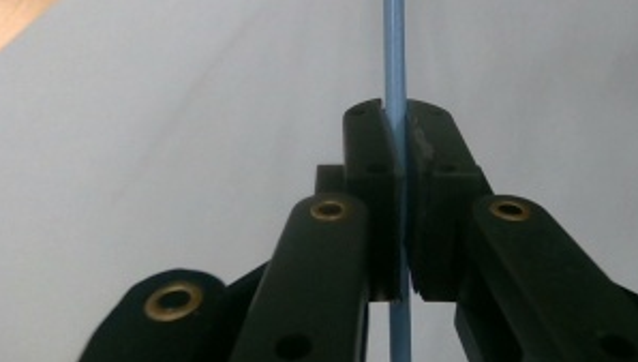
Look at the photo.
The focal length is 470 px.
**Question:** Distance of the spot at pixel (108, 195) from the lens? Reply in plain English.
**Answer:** Estimated at 27.7 cm.

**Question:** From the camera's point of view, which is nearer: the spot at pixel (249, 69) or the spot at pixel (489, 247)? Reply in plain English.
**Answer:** The spot at pixel (489, 247), I think.

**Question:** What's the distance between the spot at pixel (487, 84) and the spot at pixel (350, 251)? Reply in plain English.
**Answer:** Around 24.9 cm.

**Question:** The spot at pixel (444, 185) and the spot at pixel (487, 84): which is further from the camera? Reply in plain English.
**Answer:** It's the spot at pixel (487, 84).

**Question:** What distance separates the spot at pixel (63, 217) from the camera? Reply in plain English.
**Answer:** The spot at pixel (63, 217) sits about 27.4 cm away.

